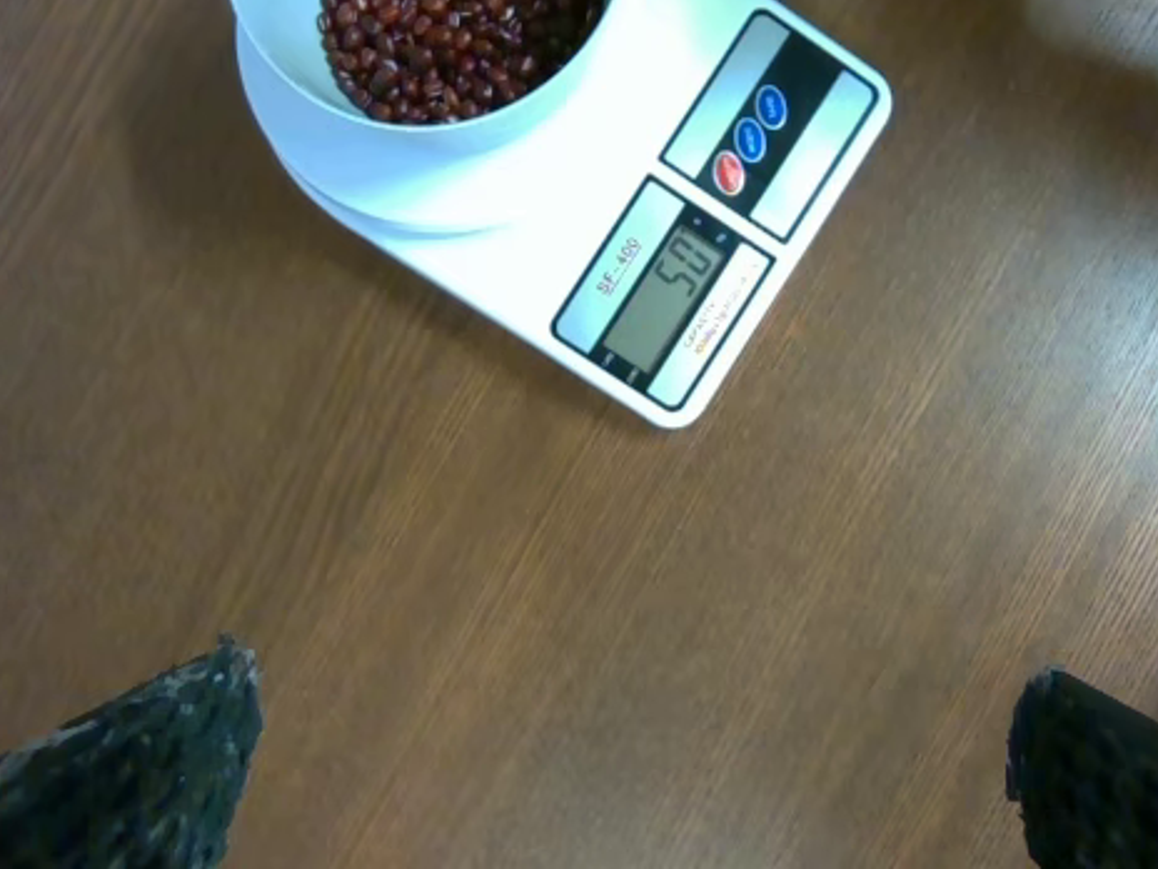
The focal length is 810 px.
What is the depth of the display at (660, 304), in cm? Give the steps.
Actual size ≈ 5.1 cm
Edges: (626, 358), (702, 240)
Apparent size = sqrt((702 - 626)^2 + (358 - 240)^2) = 140 px
Distance = focal length * actual size / apparent size = 810 * 5.1 / 140 = 29.5 cm
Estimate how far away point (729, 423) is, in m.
0.308
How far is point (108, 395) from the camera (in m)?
0.315
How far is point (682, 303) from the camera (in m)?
0.293
